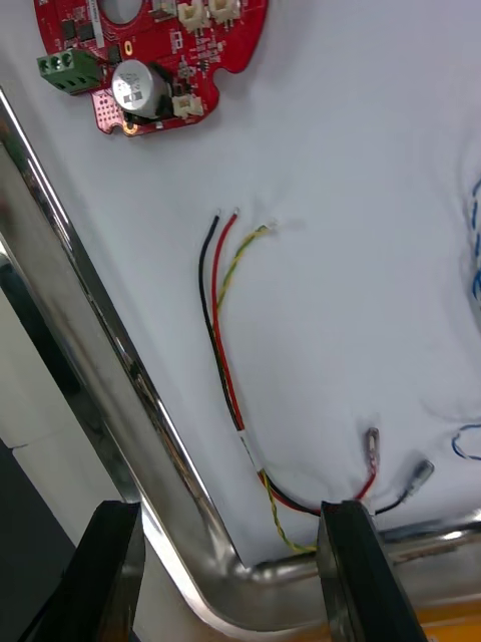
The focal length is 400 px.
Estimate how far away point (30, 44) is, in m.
0.15
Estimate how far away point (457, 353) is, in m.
0.16
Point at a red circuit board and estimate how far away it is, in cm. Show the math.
Pixel: (200, 50)
Edges: (38, 67), (245, 67)
Span in the image = 245 − 38 = 207 px
Physical span ≈ 7.3 cm
Depth = focal length × physical span / span in the image = 400 × 7.3 / 207 = 14.1 cm
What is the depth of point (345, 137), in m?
0.14
